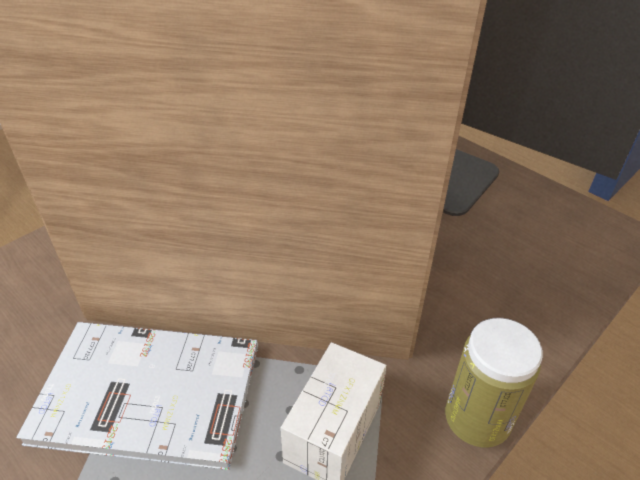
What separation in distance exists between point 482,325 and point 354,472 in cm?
21.4

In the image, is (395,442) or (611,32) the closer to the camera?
(395,442)

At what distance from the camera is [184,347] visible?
2.369 ft

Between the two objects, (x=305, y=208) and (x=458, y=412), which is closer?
(x=305, y=208)

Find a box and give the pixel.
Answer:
(333, 414)

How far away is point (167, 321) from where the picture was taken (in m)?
0.751

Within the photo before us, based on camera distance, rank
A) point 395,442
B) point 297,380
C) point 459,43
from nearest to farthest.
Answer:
point 459,43, point 395,442, point 297,380

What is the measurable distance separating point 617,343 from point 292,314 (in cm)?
158.9

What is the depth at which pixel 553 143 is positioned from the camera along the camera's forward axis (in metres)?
0.845

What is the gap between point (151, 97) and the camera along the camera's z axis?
518mm

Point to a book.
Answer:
(144, 396)

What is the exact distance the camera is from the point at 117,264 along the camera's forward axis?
0.686 m

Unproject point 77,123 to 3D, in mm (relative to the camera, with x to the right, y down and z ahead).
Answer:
(-234, -112, 550)

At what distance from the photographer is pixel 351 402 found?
0.599 m

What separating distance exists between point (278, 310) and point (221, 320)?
0.083 meters

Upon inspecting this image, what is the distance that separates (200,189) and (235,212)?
43 mm

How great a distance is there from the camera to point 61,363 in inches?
27.68

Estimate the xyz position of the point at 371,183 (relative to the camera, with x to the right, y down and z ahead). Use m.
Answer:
(0.050, -0.054, 0.549)

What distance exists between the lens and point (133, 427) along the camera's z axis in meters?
0.642
